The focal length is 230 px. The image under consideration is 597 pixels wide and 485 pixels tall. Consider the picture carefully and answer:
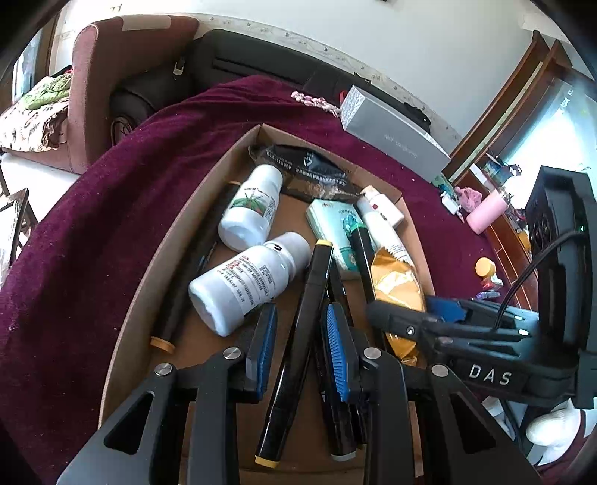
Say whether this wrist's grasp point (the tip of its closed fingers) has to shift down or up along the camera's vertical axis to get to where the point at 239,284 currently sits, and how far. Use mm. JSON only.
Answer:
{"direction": "up", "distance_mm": 19}

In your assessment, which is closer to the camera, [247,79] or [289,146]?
[289,146]

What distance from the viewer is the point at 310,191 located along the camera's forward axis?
222 mm

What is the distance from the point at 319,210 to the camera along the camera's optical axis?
0.195m

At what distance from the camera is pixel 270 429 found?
8.6 centimetres

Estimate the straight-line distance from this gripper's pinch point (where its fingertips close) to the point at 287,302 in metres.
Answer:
0.022

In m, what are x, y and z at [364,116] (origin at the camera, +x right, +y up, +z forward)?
(0.142, 0.298, 0.424)

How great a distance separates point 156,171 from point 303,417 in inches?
8.68

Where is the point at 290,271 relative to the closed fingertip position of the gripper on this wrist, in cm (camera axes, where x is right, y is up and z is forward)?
(-0.5, 2.4, 0.3)

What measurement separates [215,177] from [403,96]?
1.829 metres

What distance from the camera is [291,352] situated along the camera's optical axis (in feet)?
0.376

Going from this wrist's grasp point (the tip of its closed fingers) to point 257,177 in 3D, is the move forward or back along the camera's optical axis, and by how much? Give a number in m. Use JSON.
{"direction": "forward", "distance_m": 0.038}

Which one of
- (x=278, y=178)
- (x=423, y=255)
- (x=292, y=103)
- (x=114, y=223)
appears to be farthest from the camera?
(x=292, y=103)

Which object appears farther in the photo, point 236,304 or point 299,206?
point 299,206

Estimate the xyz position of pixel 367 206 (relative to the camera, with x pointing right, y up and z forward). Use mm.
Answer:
(73, 50, 238)

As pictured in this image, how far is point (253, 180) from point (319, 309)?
105 mm

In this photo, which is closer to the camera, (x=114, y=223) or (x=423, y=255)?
(x=114, y=223)

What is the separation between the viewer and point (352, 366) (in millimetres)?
73

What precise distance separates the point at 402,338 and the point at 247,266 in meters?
0.101

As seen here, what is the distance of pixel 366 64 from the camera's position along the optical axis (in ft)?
3.841

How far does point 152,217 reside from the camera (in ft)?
0.470

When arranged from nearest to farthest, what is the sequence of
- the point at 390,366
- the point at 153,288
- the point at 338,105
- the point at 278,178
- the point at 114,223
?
the point at 390,366, the point at 153,288, the point at 114,223, the point at 278,178, the point at 338,105

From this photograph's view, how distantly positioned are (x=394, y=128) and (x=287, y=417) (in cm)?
54.6

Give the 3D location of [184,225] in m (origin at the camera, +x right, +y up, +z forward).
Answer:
(-0.068, 0.015, 0.121)

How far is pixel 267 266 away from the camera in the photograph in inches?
4.80

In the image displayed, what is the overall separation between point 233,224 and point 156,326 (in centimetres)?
7.6

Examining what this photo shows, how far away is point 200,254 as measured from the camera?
0.133m
